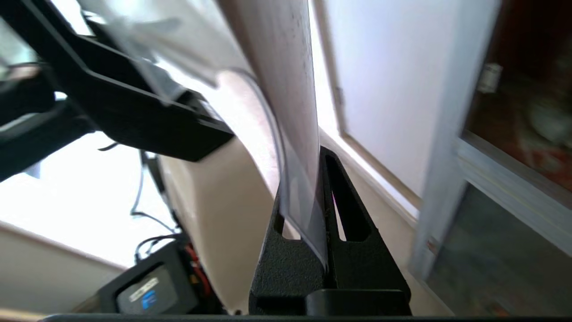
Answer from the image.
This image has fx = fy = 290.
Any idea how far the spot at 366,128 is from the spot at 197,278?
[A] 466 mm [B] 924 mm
B
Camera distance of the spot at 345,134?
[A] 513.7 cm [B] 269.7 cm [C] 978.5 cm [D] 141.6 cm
D
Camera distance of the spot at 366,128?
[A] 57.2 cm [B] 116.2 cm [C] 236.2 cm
B
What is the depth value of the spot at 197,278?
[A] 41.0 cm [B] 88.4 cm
A
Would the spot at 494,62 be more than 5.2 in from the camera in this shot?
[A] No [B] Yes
B
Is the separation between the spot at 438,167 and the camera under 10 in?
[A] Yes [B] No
B
